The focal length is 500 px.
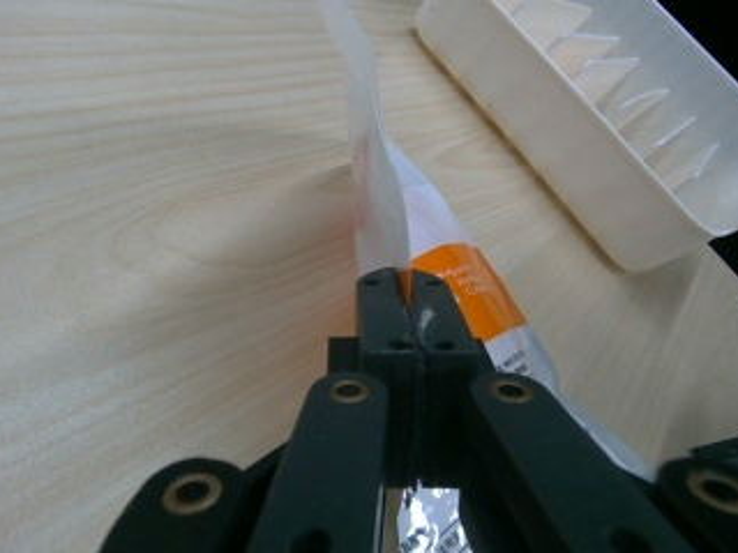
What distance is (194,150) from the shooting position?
169 mm

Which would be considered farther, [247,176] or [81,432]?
[247,176]

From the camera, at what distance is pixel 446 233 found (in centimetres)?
19.4

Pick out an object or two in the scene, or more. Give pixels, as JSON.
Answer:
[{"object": "packet", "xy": [411, 231]}, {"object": "tray", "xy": [619, 127]}]

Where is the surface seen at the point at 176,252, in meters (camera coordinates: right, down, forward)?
(-0.056, -0.007, 0.144)

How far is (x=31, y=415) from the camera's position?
10.3 cm

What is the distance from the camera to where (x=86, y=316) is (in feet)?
0.394

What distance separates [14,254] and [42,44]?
8.1cm

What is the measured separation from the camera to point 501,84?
293mm

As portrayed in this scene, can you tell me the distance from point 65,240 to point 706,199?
362mm

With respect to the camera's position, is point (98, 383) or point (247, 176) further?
point (247, 176)

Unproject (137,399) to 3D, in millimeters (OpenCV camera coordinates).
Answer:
(-55, 29, 116)

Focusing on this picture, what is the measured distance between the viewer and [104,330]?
0.121 m

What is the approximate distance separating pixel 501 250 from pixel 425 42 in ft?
0.521

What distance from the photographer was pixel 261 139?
0.625 ft

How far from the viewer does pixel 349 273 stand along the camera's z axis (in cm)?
17.8

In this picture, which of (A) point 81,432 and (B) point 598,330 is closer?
(A) point 81,432

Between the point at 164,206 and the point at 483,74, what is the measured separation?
0.221 meters
